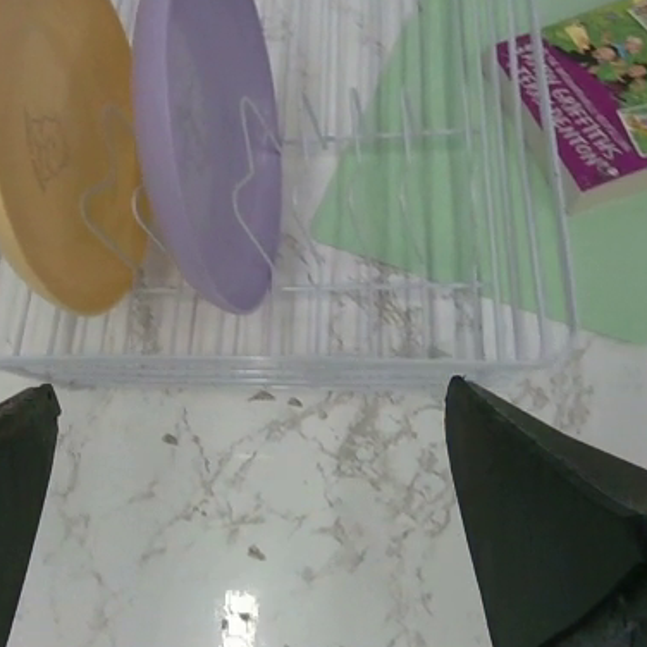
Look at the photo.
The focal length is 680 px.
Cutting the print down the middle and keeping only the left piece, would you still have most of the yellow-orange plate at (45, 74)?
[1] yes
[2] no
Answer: [1] yes
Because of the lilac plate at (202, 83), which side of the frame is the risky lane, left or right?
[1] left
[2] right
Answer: [1] left
